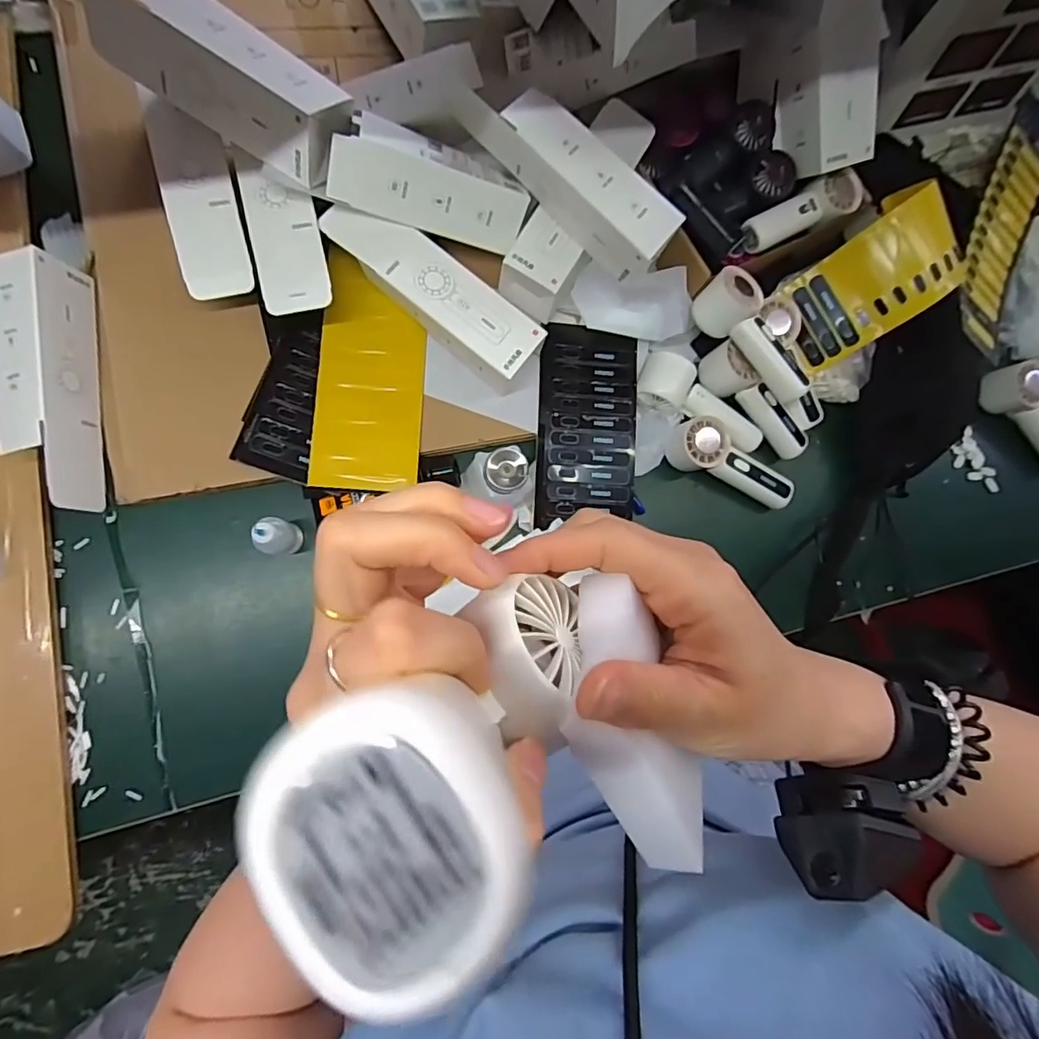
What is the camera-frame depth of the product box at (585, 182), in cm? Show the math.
Edges: (509, 104), (659, 254)
Actual size across the view ≈ 20.7 cm
Size in pixels = √((659 - 509)² + (254 - 104)²) = 212 px
Focal length ≈ 550 px
Depth = focal length · actual size / size in pixels = 550 · 20.7 / 212 = 53.7 cm
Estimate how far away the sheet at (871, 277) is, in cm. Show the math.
Edges: (792, 350), (961, 249)
Actual size across the view ≈ 22.1 cm
Size in pixels = √((961 - 792)² + (350 - 249)²) = 197 px
Depth = focal length · actual size / size in pixels = 550 · 22.1 / 197 = 61.7 cm
